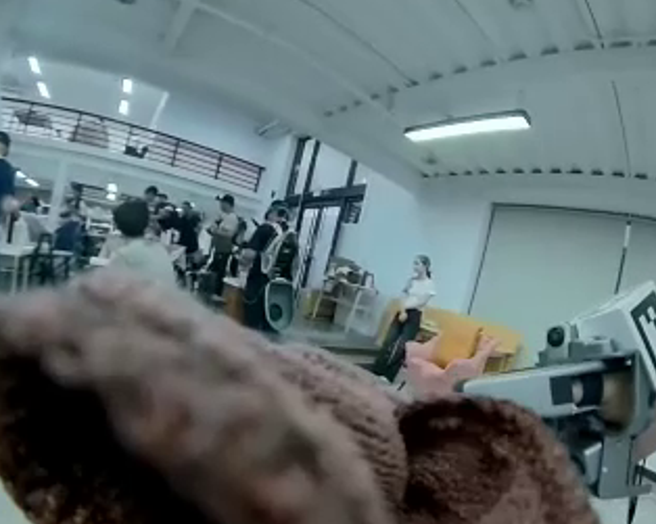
**I need the actual distance from pixel 418,324 to pixel 487,209, not the on-screen one. (in metres) Round it. Just the number.**
2.0

**I need the actual distance from pixel 521,174 to pixel 128,234, not the on-screen one. (in metres) Round it. Just the number.**
4.4

**I need the actual distance from pixel 427,364 to pixel 473,362, not the on-screen one. (in metres) Round it. Just the number.**
0.4

**How much distance separates the camera from pixel 473,362 (metres)? Round it. Just the number.**
2.6

**What's the depth of pixel 521,174 in this frame (metres)? Round it. Just the number.**
3.9

